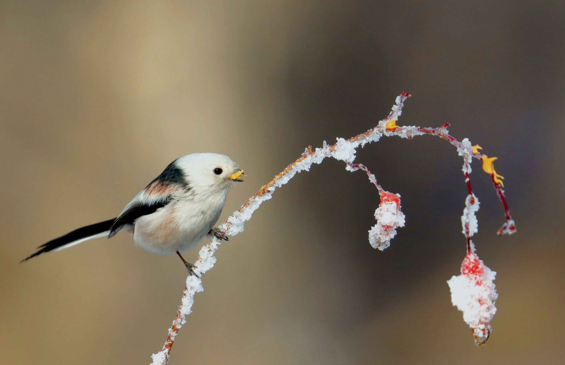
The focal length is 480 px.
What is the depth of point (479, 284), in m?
0.142
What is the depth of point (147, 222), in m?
0.260
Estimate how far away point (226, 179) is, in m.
0.238
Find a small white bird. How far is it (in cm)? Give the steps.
Location: (168, 209)
Opposite edges: (22, 261), (242, 173)
Apparent size = sqrt((242 - 22)^2 + (261 - 173)^2) = 237 px
Actual size ≈ 12.2 cm
Distance = focal length * actual size / apparent size = 480 * 12.2 / 237 = 24.7 cm
